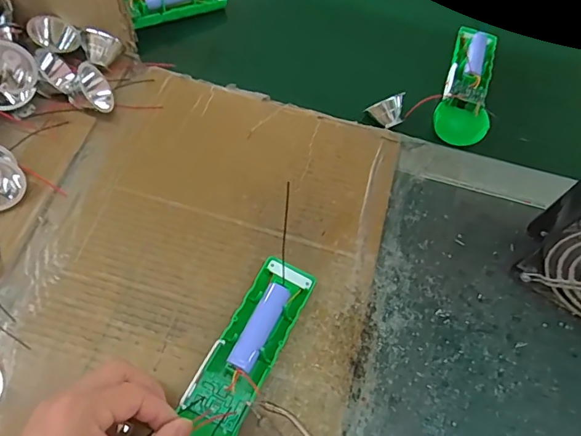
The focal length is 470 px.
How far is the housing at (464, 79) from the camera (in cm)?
47.6
